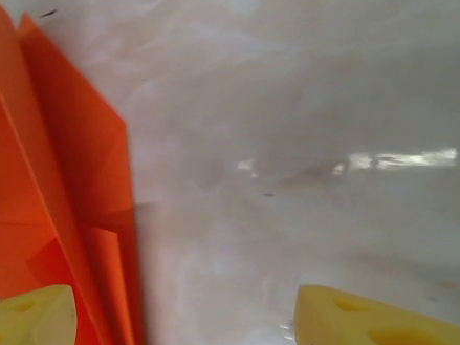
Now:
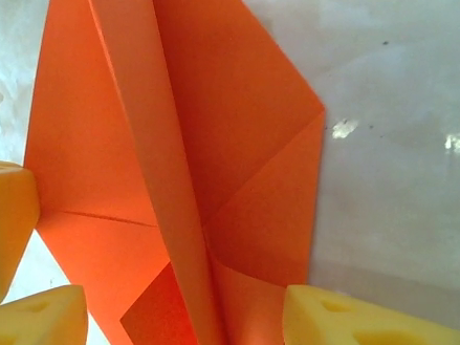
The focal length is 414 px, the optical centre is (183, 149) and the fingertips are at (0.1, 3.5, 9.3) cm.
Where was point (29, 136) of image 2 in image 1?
out of view
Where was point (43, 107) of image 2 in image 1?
out of view
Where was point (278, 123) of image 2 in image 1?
[104, 137]
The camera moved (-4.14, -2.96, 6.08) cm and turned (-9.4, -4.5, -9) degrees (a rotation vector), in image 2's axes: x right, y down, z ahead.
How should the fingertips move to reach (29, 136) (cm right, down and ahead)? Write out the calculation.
Same point in image 1: out of view, so can't triangulate
Depth by eye ≈ 11.9 cm
Right of the camera = (x − centre x) × depth ÷ focal length = (29 − 183) × 11.9 ÷ 414 = -4.4 cm
Down from the camera = (y − centre y) × depth ÷ focal length = (136 − 149) × 11.9 ÷ 414 = -0.4 cm
Offset = (right, down, depth) − fingertips = (-4.4, -0.4, 11.9) − (0.1, 3.5, 9.3) = (-4.5, -3.9, 2.6) cm
If I closed now, would that point be between the fingertips? no
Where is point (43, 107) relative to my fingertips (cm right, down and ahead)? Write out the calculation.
Same point in image 1: out of view, so can't triangulate
Depth by eye ≈ 11.7 cm
Right of the camera = (x − centre x) × depth ÷ focal length = (43 − 183) × 11.7 ÷ 414 = -4.0 cm
Down from the camera = (y − centre y) × depth ÷ focal length = (107 − 149) × 11.7 ÷ 414 = -1.2 cm
Offset = (right, down, depth) − fingertips = (-4.0, -1.2, 11.7) − (0.1, 3.5, 9.3) = (-4.1, -4.7, 2.4) cm
If I closed now, would that point be between the fingertips? no
